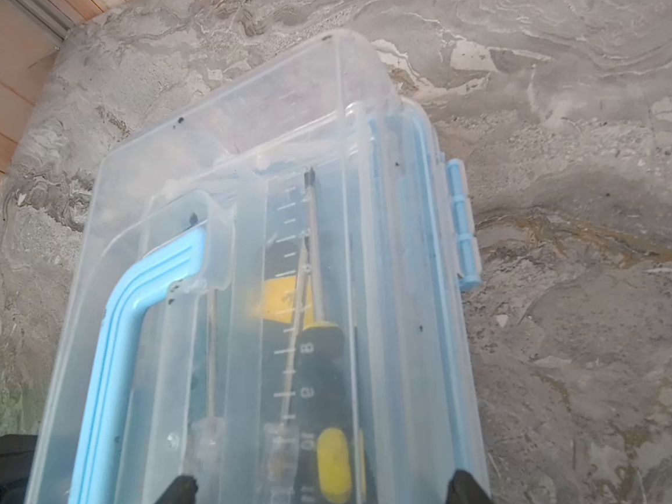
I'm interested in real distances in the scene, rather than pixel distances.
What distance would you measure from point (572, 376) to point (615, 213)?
0.250 ft

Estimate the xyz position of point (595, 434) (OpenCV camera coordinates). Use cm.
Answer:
(10.8, 7.2, 16.6)

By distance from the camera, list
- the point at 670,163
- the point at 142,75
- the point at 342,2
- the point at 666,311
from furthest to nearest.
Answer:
the point at 142,75
the point at 342,2
the point at 670,163
the point at 666,311

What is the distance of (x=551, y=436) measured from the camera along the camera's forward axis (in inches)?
6.77

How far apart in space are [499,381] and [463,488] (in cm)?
11.6

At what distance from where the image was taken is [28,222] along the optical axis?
48.9 centimetres

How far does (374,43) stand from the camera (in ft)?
1.011

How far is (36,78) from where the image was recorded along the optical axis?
0.676 m

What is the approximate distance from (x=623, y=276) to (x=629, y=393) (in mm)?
48

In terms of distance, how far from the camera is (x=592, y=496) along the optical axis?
15.9cm

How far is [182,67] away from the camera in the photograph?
43.4 centimetres

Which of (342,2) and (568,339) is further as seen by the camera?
(342,2)

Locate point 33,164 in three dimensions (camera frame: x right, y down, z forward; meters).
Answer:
(-0.436, -0.117, 0.540)

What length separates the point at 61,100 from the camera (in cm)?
57.4

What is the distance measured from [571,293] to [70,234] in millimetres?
477

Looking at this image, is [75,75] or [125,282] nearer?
[125,282]

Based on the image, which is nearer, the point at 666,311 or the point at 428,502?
the point at 428,502

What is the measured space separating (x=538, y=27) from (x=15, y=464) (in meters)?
0.359

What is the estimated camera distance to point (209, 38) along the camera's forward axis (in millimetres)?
427

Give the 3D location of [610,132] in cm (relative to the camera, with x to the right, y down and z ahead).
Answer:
(13.7, -5.5, 20.8)

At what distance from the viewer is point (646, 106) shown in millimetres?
206

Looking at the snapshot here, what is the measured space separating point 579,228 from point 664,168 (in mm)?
42

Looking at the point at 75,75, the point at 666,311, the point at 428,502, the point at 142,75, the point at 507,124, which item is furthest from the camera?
the point at 75,75
